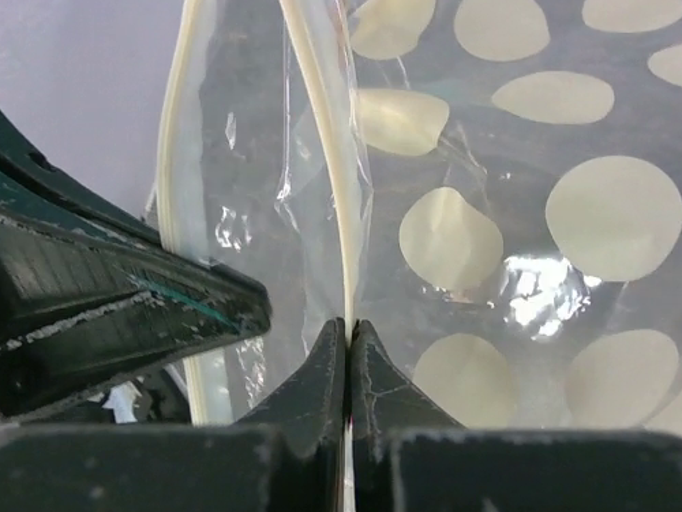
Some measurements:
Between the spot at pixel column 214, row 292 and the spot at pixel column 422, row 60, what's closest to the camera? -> The nearer one is the spot at pixel column 214, row 292.
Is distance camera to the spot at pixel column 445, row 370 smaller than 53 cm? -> Yes.
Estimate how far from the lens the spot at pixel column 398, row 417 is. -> Its depth is about 8.1 cm.
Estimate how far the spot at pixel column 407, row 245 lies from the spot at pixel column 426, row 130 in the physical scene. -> Somewhere around 7.5 cm.
